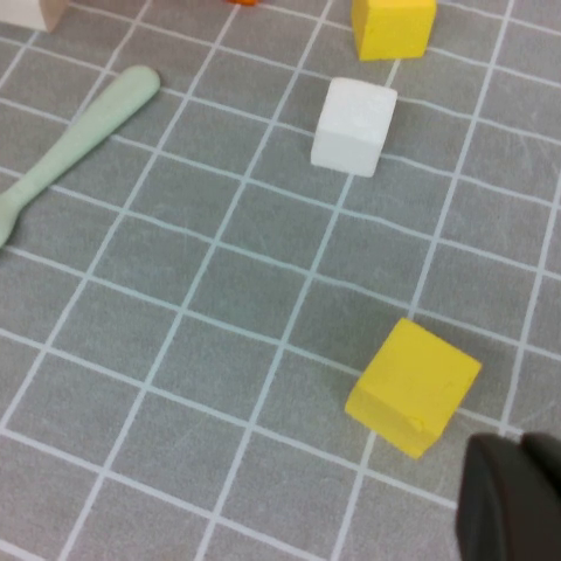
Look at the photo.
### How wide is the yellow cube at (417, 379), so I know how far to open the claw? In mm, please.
34 millimetres

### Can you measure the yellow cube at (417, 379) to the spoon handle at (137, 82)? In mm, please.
209 millimetres

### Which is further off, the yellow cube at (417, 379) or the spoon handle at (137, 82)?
the spoon handle

